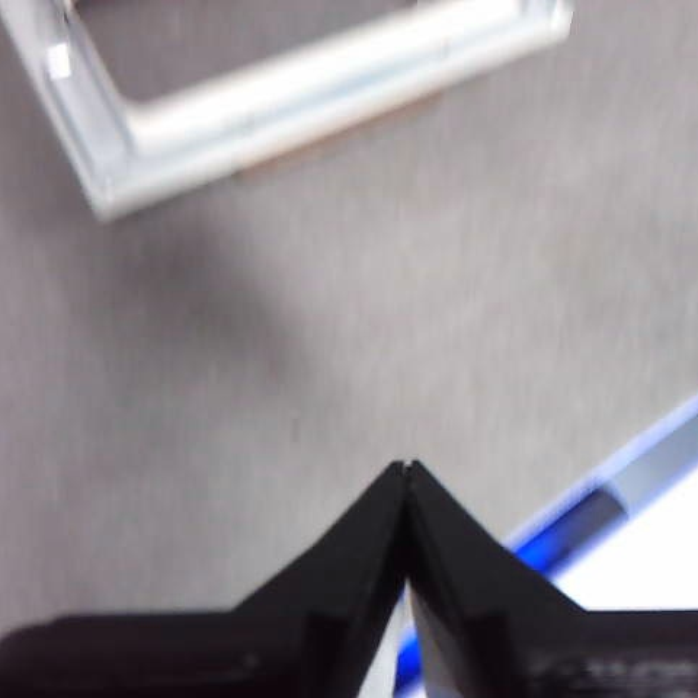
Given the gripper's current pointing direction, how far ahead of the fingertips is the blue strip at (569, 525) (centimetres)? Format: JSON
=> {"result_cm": 19.4}
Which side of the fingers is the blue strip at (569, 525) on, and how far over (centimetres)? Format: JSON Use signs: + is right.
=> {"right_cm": 8.7}
